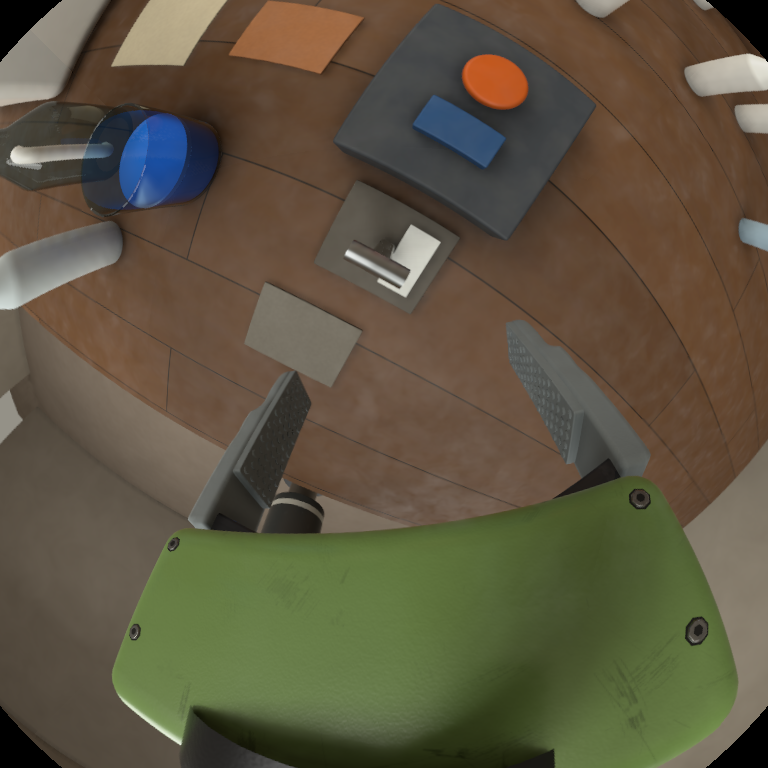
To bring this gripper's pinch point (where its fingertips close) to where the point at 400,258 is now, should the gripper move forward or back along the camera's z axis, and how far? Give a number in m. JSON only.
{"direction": "forward", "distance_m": 0.142}

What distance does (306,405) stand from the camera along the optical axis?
15.4 cm

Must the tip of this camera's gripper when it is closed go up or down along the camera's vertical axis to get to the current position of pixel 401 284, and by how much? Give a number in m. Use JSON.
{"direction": "up", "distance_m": 0.058}

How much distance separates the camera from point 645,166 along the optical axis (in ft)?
0.643

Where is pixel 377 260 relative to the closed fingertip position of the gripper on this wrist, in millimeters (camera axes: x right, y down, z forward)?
(-13, -73, 43)

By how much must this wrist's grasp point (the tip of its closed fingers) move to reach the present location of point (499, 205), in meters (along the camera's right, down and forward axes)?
(0.092, -0.147, 0.072)

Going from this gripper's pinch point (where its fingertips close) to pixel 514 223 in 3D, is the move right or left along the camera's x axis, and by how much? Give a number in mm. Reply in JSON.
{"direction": "right", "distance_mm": 107}

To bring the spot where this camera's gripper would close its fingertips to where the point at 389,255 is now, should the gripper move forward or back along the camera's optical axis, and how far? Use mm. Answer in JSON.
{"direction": "forward", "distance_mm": 58}

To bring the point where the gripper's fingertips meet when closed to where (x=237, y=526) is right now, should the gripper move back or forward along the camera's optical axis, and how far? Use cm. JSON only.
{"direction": "back", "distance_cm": 7.2}

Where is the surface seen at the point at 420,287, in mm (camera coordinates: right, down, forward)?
(38, -102, 306)

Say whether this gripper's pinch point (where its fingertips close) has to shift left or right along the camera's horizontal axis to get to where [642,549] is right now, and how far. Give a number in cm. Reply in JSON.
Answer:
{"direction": "right", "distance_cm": 2.9}

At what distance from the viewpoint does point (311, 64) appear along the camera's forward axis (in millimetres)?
177

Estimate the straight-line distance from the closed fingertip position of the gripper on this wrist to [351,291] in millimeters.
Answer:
202

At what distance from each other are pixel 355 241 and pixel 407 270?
0.040m

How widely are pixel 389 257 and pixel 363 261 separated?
0.065 ft

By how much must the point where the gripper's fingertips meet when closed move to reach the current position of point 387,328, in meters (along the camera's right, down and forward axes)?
(-0.005, -0.054, 0.195)

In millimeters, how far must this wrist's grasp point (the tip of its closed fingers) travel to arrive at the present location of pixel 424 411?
262

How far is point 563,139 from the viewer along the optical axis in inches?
6.84

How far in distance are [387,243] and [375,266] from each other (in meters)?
0.089

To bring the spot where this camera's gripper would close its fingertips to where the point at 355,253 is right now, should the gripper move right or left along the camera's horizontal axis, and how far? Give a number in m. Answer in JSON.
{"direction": "left", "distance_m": 0.027}
